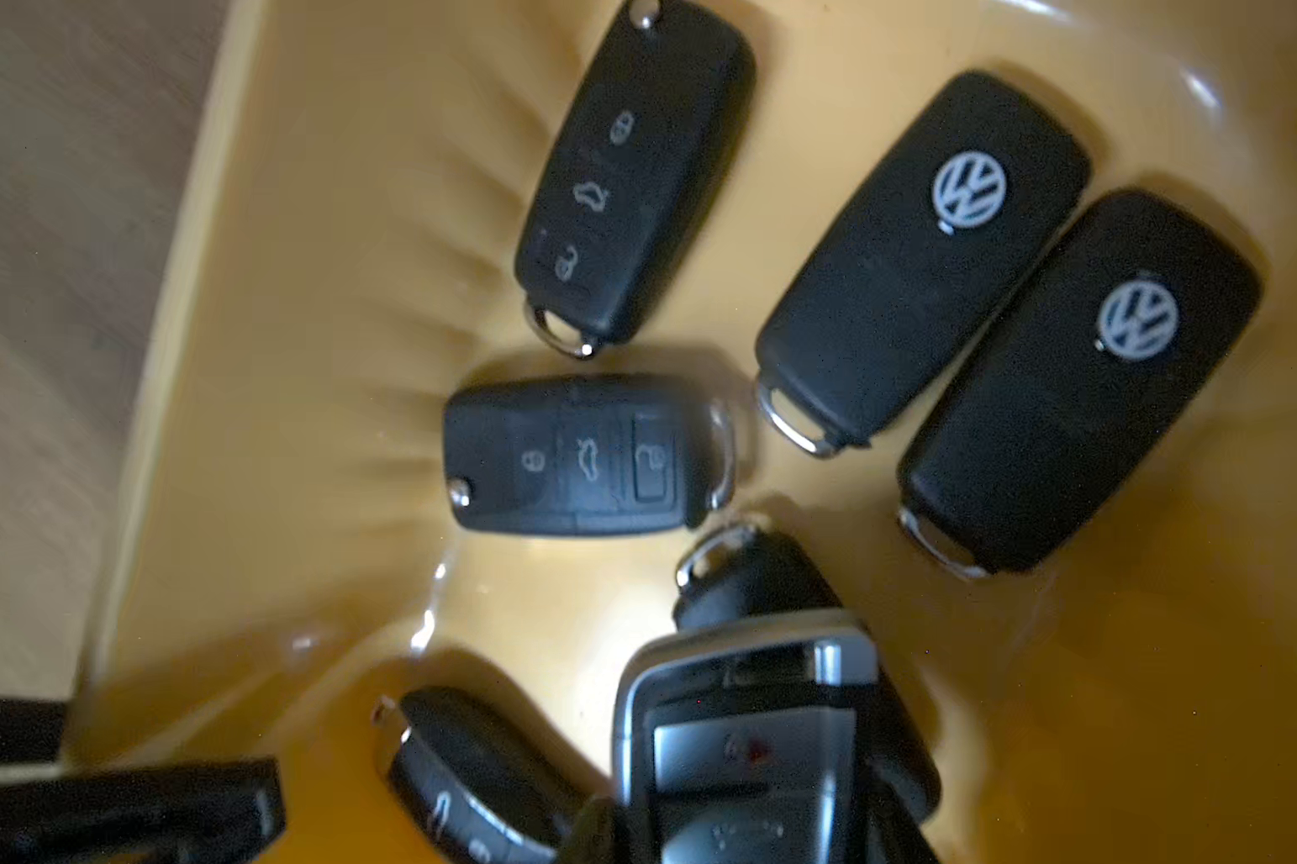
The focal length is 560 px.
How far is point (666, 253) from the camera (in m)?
0.118
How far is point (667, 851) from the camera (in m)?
0.077
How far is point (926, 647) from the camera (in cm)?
12.3
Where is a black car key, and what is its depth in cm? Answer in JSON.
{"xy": [964, 201], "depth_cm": 10.0}
